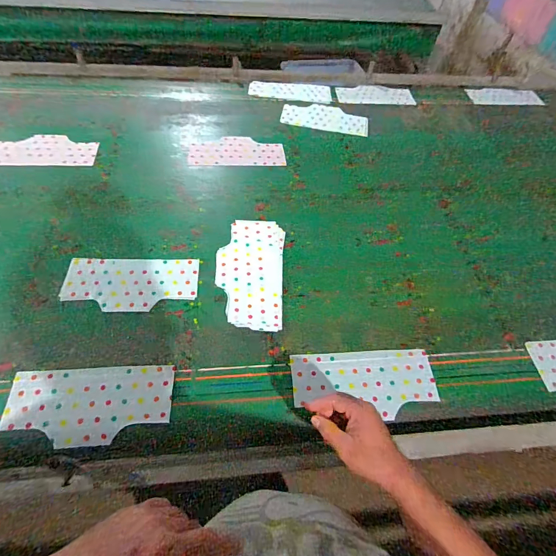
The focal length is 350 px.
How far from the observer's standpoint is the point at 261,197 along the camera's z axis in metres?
0.98

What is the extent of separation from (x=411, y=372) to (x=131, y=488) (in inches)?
22.04

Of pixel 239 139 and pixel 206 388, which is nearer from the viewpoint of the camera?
pixel 206 388

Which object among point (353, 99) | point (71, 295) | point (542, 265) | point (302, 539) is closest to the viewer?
point (302, 539)

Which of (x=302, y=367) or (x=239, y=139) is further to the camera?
(x=239, y=139)

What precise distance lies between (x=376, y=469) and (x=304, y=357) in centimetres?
28.3

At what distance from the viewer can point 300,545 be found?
1.182ft

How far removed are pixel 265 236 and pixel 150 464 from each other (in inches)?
21.27

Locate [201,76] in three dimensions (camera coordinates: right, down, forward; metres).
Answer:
(-0.303, -0.798, 1.382)

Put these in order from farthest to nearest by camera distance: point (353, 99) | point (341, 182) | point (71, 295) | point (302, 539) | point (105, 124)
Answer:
point (353, 99), point (105, 124), point (341, 182), point (71, 295), point (302, 539)

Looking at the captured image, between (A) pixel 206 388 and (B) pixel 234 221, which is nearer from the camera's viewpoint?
(A) pixel 206 388

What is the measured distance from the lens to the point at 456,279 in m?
0.88

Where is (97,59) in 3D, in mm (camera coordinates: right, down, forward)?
(-680, -825, 1317)

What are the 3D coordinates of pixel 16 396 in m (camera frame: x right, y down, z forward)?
(-0.482, 0.218, 0.642)

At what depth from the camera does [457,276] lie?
0.88 m

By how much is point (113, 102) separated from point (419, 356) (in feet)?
4.17

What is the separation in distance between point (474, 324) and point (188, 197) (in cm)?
80.7

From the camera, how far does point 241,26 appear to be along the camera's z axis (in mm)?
1327

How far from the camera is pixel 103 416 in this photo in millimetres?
637

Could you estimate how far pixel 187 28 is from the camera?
53.02 inches

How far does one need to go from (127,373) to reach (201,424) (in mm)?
175

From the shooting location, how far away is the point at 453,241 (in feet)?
2.92

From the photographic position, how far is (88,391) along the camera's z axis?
2.155 feet
